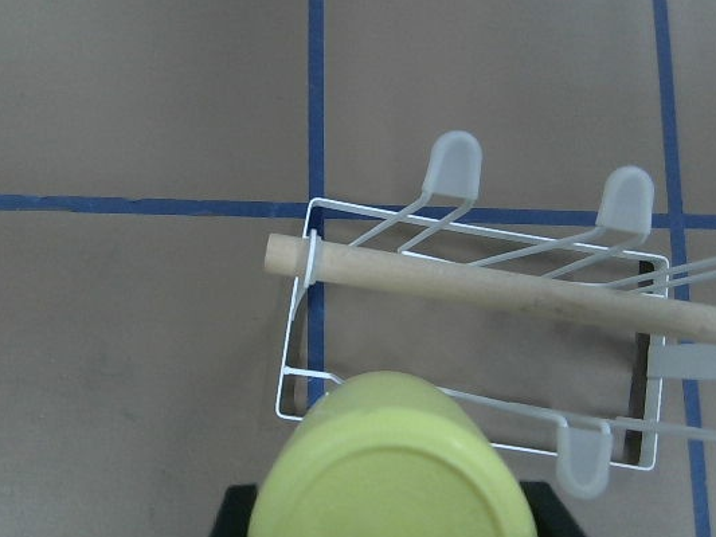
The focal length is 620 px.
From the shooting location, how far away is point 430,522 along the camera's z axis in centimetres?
12.3

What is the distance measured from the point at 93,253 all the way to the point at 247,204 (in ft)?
0.314

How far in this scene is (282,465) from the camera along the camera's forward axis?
0.127 metres

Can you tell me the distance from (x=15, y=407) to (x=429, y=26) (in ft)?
1.134

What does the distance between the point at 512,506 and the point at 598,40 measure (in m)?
0.386

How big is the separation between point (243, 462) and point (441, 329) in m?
0.141

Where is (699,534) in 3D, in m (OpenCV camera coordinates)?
(0.207, 0.162, 0.379)

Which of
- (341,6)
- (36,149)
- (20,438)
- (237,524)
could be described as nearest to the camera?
(237,524)

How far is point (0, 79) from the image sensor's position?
37.8 cm

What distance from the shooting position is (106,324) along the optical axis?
36.1 centimetres

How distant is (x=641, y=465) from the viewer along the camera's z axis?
379mm

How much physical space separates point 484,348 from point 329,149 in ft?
0.512

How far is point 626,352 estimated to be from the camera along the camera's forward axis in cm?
39.2

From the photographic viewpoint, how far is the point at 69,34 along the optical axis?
387 mm

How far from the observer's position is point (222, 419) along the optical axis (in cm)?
35.9

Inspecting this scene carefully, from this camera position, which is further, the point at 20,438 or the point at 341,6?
the point at 341,6

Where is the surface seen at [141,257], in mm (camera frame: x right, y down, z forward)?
(-129, -7, 370)

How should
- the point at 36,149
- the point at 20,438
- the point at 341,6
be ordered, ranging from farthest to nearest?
1. the point at 341,6
2. the point at 36,149
3. the point at 20,438

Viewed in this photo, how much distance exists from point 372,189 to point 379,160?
2.0 cm

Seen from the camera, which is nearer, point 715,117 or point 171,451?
point 171,451

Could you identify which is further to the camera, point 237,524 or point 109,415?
point 109,415

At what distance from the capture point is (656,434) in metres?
0.383

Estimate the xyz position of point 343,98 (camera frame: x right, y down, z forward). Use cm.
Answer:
(-1.0, -10.8, 40.1)
